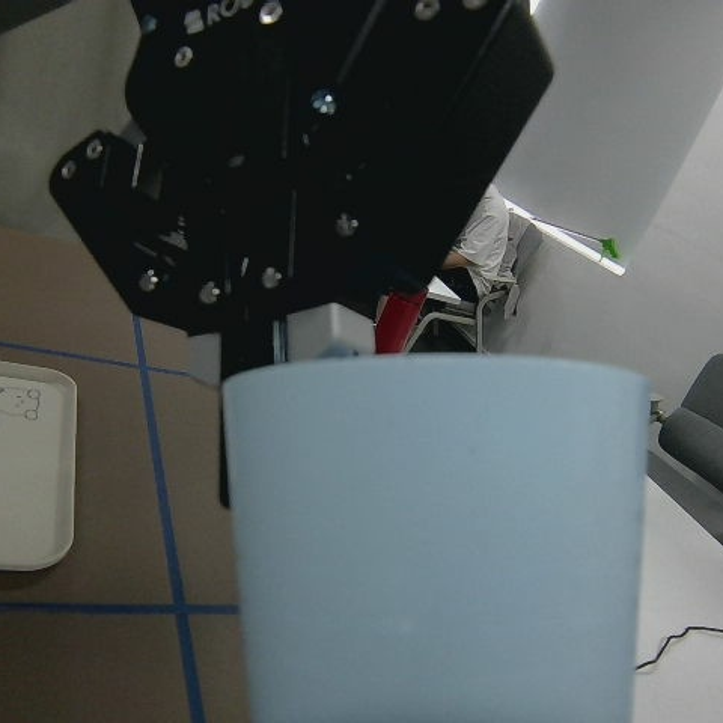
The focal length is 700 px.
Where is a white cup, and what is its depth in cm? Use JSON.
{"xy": [439, 505], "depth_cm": 10.4}
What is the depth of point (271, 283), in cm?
16.0
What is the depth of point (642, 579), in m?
1.098
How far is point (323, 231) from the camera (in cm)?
15.4
